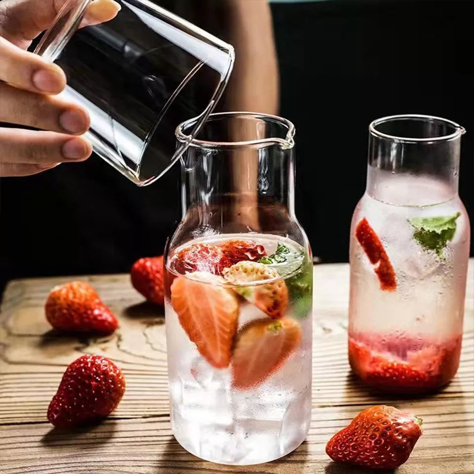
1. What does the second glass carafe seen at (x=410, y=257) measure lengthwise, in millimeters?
163 mm
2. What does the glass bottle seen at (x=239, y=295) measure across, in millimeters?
78 mm
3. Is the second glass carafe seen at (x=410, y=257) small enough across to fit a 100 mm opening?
yes
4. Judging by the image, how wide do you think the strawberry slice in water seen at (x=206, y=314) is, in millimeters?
33 mm
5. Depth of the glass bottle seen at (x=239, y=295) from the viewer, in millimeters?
678 mm
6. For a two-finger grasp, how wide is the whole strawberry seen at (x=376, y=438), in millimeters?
34 mm
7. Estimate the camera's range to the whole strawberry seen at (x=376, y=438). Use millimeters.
695 mm
